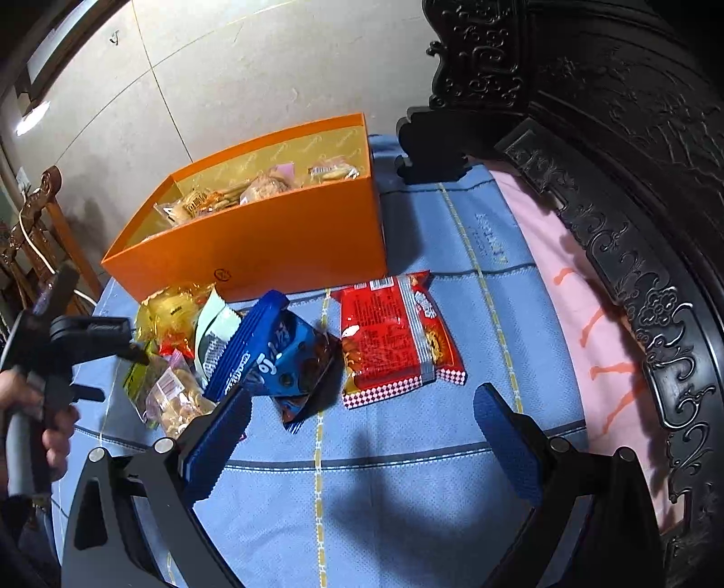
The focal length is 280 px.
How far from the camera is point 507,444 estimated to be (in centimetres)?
7.6

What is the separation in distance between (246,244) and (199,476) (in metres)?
0.204

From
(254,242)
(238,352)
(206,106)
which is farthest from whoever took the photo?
(206,106)

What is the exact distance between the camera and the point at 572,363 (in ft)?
0.611

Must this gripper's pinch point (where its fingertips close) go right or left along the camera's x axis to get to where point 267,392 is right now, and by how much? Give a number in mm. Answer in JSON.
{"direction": "left", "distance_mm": 64}

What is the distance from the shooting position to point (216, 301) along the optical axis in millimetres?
200

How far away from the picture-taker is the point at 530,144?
27.0 cm

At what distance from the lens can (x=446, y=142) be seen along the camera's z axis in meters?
0.327

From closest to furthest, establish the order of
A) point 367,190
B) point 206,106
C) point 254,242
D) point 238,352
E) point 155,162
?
point 238,352, point 367,190, point 254,242, point 206,106, point 155,162

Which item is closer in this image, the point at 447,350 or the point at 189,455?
the point at 189,455

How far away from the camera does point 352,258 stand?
24.9 centimetres

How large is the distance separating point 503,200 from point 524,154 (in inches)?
2.82

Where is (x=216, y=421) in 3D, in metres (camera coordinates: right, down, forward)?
(-0.049, 0.038, 0.078)

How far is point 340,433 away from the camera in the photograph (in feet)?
0.638

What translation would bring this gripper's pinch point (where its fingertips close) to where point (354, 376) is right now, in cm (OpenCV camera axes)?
(-0.8, 1.3, 6.8)

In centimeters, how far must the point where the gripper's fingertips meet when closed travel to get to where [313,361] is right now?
6.9

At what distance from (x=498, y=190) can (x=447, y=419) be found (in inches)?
12.19

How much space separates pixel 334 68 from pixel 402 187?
22.4 centimetres

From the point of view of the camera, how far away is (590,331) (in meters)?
0.201

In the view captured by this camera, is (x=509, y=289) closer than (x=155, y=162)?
Yes

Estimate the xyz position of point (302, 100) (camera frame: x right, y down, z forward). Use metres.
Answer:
(-0.097, -0.327, 0.344)

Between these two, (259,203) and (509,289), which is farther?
(509,289)

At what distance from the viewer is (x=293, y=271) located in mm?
260

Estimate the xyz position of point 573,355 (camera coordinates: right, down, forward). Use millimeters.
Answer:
(181, 42, 189)

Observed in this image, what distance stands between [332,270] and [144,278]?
22.5cm

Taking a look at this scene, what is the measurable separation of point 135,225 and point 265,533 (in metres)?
0.396

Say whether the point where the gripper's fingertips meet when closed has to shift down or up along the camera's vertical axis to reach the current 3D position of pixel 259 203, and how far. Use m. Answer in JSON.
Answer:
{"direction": "up", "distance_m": 0.117}
